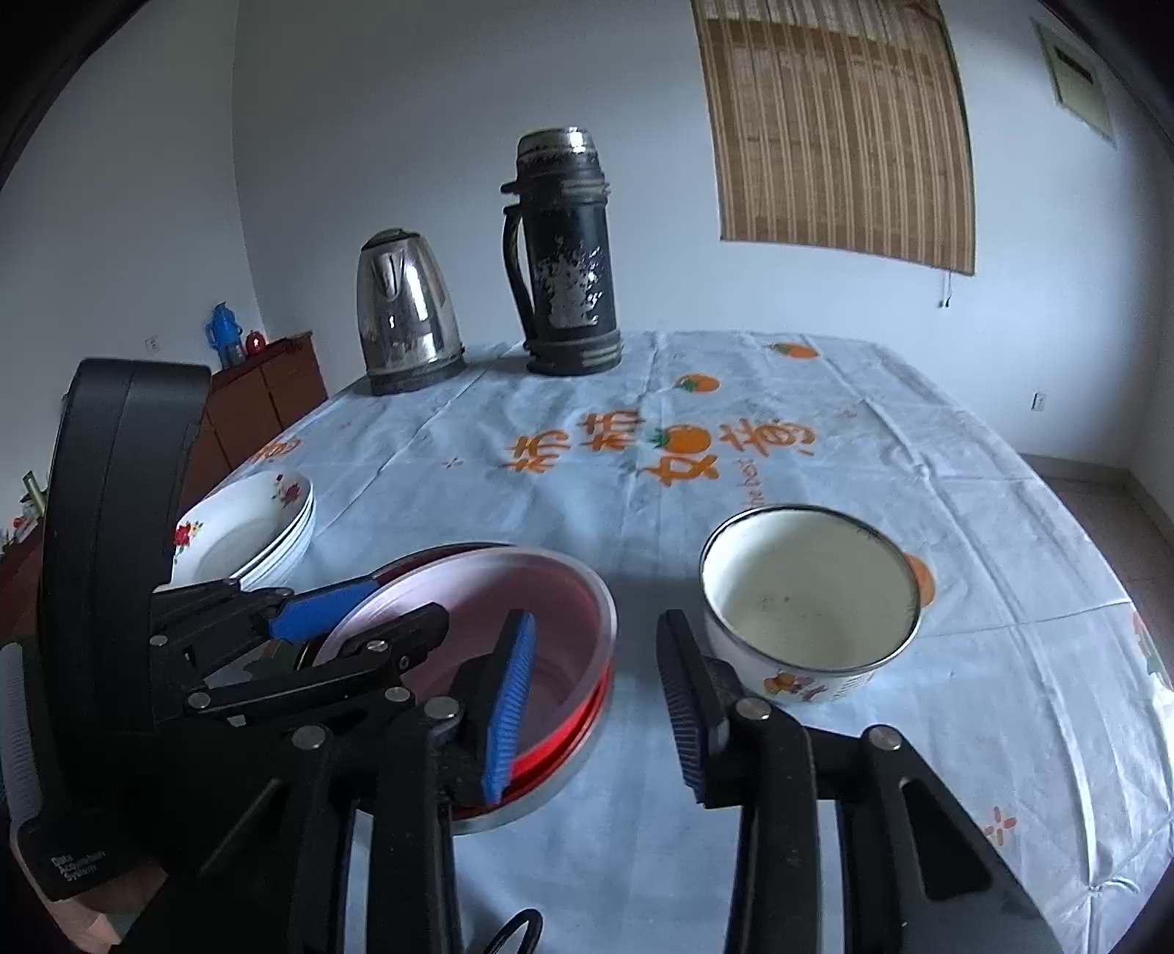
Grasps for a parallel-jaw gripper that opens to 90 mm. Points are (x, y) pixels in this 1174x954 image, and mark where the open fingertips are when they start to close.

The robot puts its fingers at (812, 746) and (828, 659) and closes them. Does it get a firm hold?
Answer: Yes

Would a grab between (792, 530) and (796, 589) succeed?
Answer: Yes

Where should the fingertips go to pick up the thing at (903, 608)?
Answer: [[831, 620], [925, 607]]

